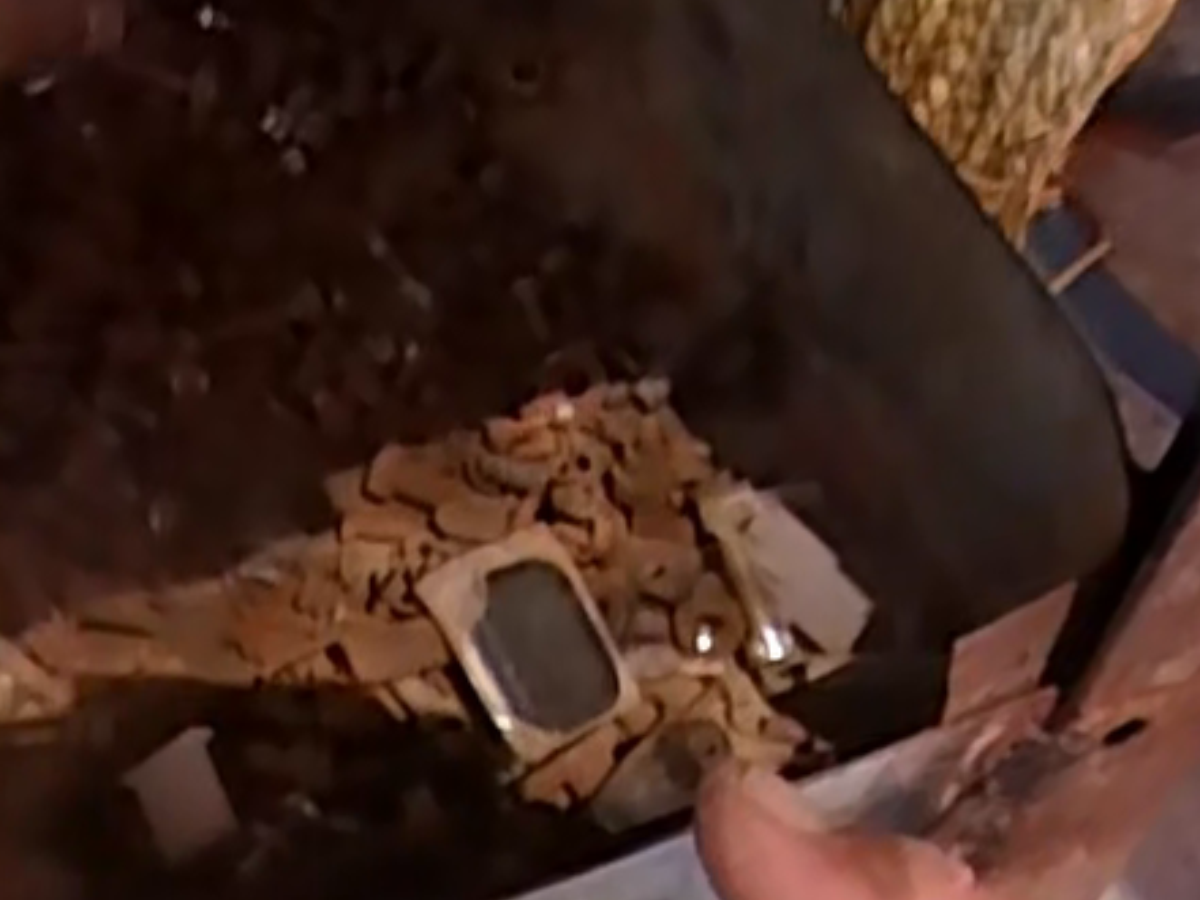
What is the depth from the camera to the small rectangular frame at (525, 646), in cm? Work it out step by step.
Edges: (474, 548), (583, 736)
Physical size across the line of sight ~ 4.2 cm
Size in pixels = sqrt((583 - 474)**2 + (736 - 548)**2) = 217 px
Focal length ~ 1870 px
Depth = focal length * physical size / size in pixels = 1870 * 4.2 / 217 = 36.2 cm
